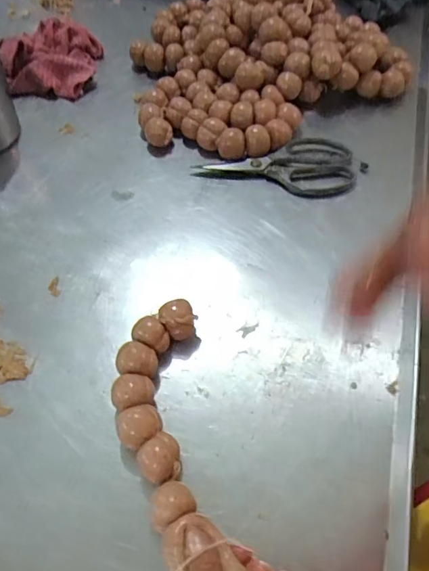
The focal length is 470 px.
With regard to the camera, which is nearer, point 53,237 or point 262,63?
point 53,237

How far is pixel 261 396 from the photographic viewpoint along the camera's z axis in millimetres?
449

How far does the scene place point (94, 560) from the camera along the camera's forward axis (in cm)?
37.6

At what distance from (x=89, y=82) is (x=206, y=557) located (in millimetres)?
640

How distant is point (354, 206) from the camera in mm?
577

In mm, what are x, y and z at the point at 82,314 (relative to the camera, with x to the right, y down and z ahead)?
(-139, 31, 496)

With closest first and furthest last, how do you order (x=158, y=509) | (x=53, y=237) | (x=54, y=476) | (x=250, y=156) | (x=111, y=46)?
(x=158, y=509) → (x=54, y=476) → (x=53, y=237) → (x=250, y=156) → (x=111, y=46)

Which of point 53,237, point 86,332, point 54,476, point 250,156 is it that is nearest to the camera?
point 54,476

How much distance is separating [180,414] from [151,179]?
12.24 inches

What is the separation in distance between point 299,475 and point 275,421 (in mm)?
50

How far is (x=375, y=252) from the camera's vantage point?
52.7 cm

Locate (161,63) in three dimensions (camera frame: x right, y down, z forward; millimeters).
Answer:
(-79, -331, 702)

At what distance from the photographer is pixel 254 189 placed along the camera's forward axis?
59.4 cm

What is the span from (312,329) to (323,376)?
0.166 feet

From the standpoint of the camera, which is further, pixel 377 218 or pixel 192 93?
pixel 192 93

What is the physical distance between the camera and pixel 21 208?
23.03 inches

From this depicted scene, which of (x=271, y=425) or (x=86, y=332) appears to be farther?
(x=86, y=332)

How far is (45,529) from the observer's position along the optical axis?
39.0 cm

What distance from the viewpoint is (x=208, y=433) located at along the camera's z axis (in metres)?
0.430

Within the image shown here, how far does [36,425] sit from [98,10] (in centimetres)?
72.9

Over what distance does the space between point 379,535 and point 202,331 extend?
235 millimetres

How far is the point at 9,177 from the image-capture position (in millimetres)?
626

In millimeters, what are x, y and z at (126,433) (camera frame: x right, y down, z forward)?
(-75, 127, 403)
